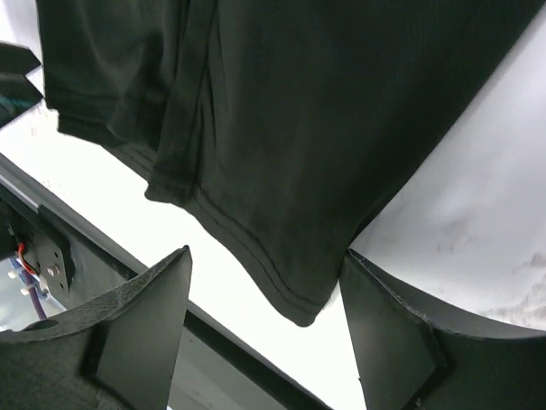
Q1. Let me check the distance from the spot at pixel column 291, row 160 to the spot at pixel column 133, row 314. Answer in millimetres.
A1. The segment joining the spot at pixel column 291, row 160 and the spot at pixel column 133, row 314 has a length of 84 millimetres.

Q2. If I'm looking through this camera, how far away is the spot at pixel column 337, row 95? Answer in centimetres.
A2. Relative to the camera, the spot at pixel column 337, row 95 sits at a depth of 12.3 centimetres.

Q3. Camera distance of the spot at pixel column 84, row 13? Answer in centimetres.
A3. The estimated depth of the spot at pixel column 84, row 13 from the camera is 18.1 centimetres.

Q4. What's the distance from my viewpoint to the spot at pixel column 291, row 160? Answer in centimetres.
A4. The spot at pixel column 291, row 160 lies at roughly 14.3 centimetres from the camera.

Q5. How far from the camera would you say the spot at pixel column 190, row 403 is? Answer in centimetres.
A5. The estimated depth of the spot at pixel column 190, row 403 from the camera is 29.0 centimetres.

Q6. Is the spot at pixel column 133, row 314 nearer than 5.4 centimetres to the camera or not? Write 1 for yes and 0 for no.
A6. 0

